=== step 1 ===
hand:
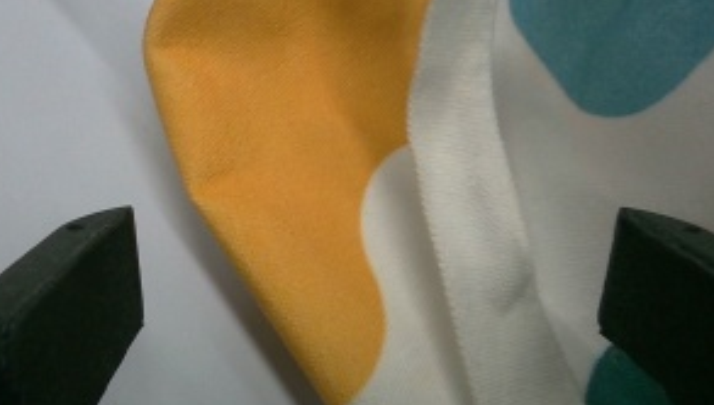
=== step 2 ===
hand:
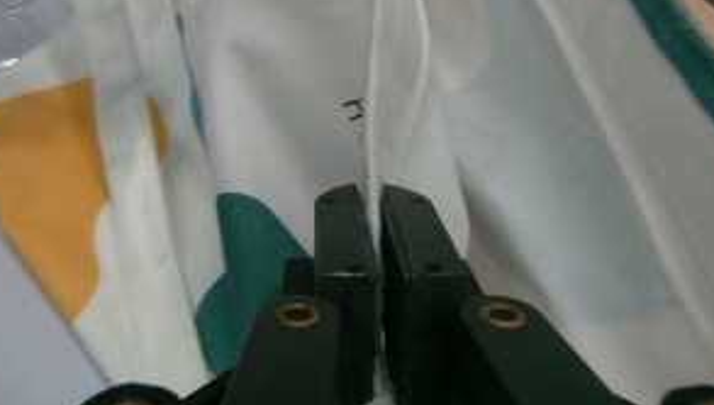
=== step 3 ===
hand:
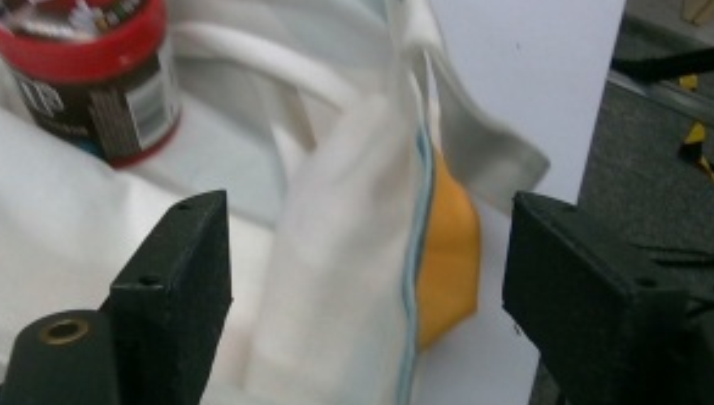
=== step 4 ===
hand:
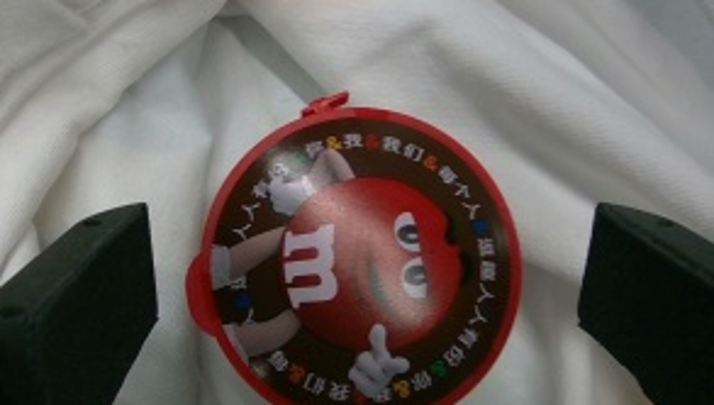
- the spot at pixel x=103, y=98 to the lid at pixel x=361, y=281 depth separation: 50 millimeters
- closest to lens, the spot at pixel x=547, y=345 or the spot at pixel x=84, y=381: the spot at pixel x=84, y=381
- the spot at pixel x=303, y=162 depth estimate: 106 millimeters
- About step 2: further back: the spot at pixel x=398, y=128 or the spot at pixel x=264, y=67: the spot at pixel x=264, y=67
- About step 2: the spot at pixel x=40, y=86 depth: 231 millimeters
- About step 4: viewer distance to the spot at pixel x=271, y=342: 99 millimeters
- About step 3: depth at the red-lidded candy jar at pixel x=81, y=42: 172 millimeters
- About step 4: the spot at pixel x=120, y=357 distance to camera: 82 millimeters
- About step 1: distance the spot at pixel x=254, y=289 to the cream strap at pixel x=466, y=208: 52 millimeters
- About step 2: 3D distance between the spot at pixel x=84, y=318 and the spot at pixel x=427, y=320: 197 millimeters
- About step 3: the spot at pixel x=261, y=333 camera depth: 172 millimeters
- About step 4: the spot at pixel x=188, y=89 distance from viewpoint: 168 millimeters
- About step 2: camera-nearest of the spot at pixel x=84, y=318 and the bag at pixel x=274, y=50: the bag at pixel x=274, y=50
